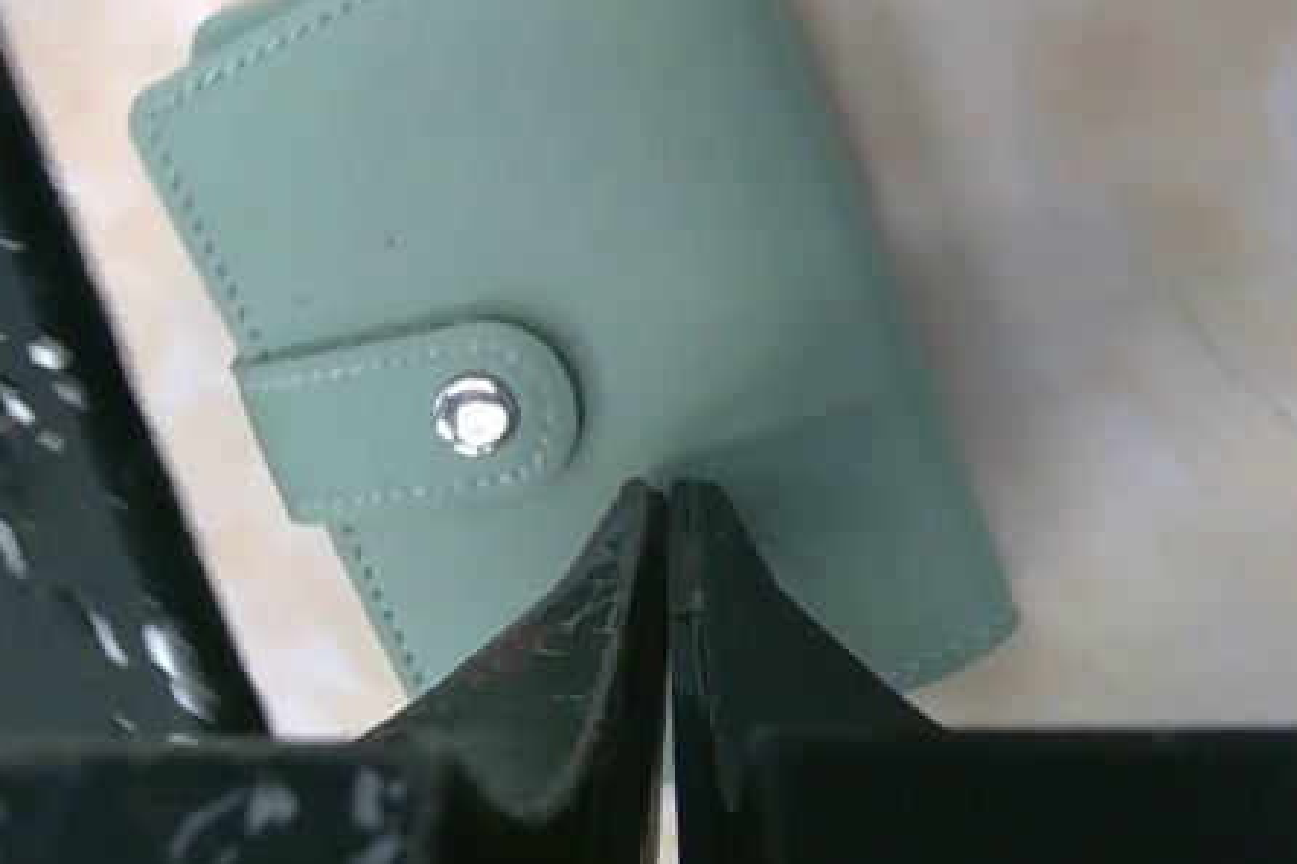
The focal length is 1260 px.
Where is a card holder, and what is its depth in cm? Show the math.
Location: (490, 146)
Endpoints: (267, 464), (868, 221)
Span in the image = √((868 - 267)² + (464 - 221)²) = 648 px
True span ≈ 8.5 cm
Depth = focal length × true span / span in the image = 1260 × 8.5 / 648 = 16.5 cm
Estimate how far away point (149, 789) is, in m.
0.033
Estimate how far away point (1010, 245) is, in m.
0.157
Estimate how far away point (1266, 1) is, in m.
0.149
